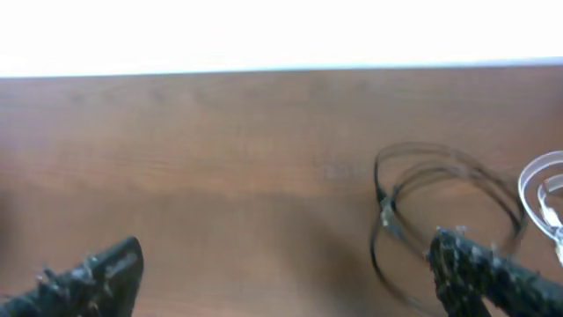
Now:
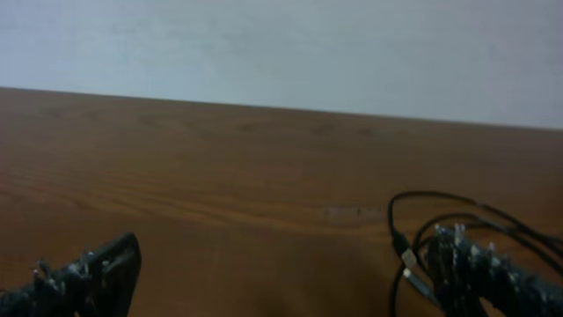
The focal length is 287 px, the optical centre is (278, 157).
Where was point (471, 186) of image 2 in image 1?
[448, 132]
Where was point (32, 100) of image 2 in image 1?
[47, 87]
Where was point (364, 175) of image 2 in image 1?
[355, 132]
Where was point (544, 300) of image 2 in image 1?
on the gripper
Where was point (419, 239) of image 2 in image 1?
[397, 187]
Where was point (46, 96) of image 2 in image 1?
[58, 80]
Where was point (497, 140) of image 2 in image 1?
[482, 78]
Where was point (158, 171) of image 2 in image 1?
[180, 149]
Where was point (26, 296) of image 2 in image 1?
on the gripper
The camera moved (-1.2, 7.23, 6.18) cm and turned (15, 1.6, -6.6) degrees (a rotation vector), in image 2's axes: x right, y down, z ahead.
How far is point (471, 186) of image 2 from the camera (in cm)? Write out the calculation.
In image 1: (448, 132)
Lens distortion: small
With the camera's turn undone = (448, 132) rotated by (-15, -1.6, 6.6) degrees = (438, 227)
Disparity in y = 227 − 186 = 41 px
Pixels from centre = 227 − 157 = 70 px
Depth = (focal length × move down − pixels from centre × move ahead) ÷ disparity = (287 × 7.23 − 70 × 6.18) ÷ 41 = (2075.01 − 432.6) ÷ 41 = 1642.41 ÷ 41 = 40.1 cm
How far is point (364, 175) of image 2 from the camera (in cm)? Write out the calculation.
In image 1: (355, 132)
Lens distortion: small
With the camera's turn undone = (355, 132) rotated by (-15, -1.6, 6.6) degrees = (346, 216)
Disparity in y = 216 − 175 = 41 px
Pixels from centre = 216 − 157 = 59 px
Depth = (focal length × move down − pixels from centre × move ahead) ÷ disparity = (287 × 7.23 − 59 × 6.18) ÷ 41 = (2075.01 − 364.62) ÷ 41 = 1710.39 ÷ 41 = 41.7 cm
